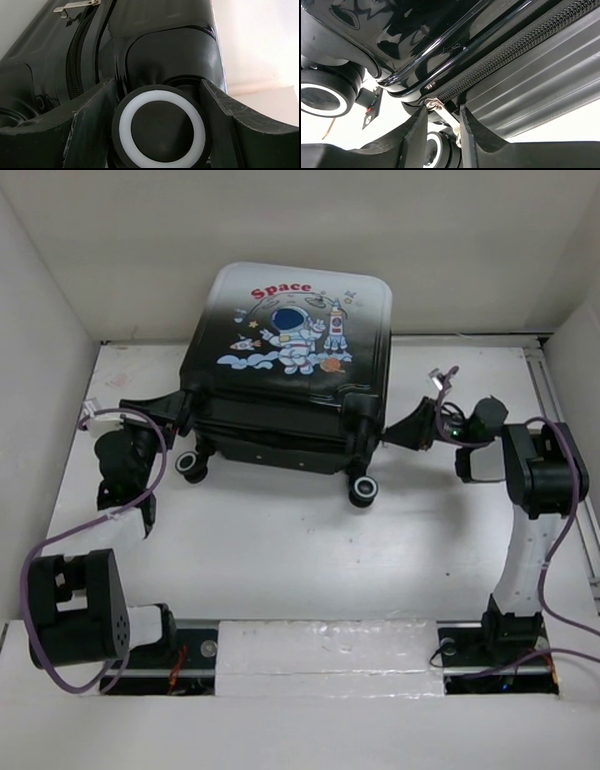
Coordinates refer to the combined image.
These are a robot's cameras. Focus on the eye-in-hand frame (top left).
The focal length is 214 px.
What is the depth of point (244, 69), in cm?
88.4
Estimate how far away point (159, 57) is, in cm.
15.6
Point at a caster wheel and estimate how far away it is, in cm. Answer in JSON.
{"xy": [162, 131], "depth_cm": 10.8}
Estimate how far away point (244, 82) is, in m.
0.981
